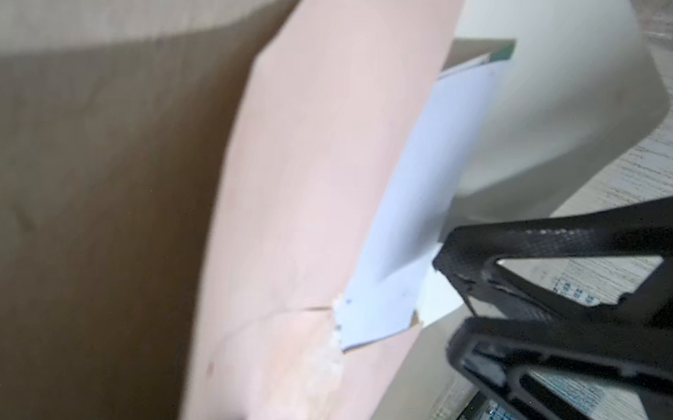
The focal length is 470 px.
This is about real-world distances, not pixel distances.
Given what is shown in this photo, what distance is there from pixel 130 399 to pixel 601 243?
0.418ft

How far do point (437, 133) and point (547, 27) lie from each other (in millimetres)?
33

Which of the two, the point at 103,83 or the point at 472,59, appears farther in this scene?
the point at 472,59

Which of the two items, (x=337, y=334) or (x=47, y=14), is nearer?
(x=47, y=14)

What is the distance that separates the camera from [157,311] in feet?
0.222

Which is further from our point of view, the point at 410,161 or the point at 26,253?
the point at 410,161

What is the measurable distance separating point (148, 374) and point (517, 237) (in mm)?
109

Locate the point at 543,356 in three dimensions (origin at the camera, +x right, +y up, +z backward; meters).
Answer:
(0.045, -0.032, -0.127)

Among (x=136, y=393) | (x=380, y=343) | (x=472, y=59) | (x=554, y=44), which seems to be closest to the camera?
(x=136, y=393)

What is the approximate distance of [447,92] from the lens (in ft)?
0.343

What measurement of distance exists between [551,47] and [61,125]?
0.378ft

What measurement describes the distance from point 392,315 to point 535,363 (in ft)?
0.145

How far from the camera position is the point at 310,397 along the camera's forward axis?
0.135 meters

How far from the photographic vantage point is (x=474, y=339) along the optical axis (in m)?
0.126

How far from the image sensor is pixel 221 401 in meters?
0.084

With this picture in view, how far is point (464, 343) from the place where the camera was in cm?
12.8

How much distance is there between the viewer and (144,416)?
7.7 cm

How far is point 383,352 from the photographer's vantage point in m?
0.180

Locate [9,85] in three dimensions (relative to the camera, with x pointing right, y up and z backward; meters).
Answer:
(-0.029, 0.010, -0.036)

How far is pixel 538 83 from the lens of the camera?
0.135 m

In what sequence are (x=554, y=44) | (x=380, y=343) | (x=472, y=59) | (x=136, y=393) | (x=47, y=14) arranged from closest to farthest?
(x=47, y=14)
(x=136, y=393)
(x=472, y=59)
(x=554, y=44)
(x=380, y=343)

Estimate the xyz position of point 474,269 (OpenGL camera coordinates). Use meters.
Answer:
(0.037, -0.016, -0.153)
